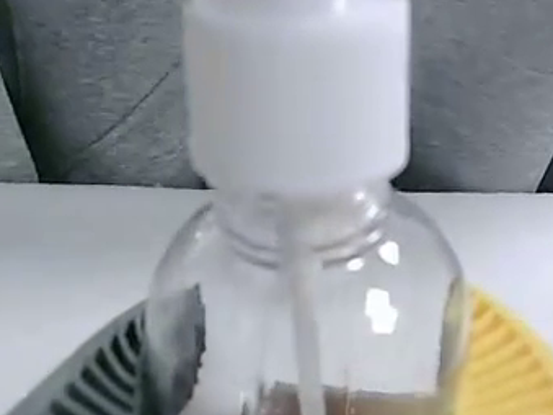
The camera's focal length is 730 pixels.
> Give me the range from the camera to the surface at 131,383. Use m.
0.102 meters
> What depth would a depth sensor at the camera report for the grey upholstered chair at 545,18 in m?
0.394 meters
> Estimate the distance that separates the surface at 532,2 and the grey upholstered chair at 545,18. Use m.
0.013 meters
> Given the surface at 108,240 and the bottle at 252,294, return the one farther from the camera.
the surface at 108,240
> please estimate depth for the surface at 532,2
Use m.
0.388 meters
